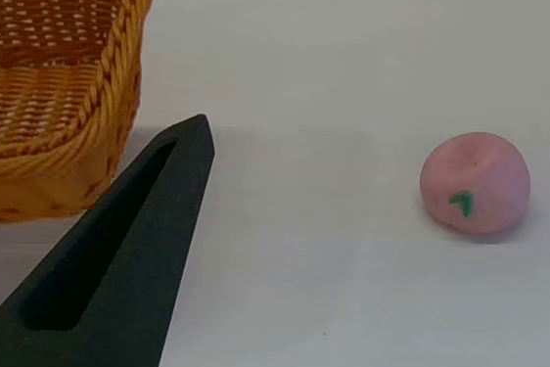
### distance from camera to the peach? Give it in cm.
Around 34.7 centimetres.

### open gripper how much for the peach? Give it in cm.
Around 6.3 centimetres.

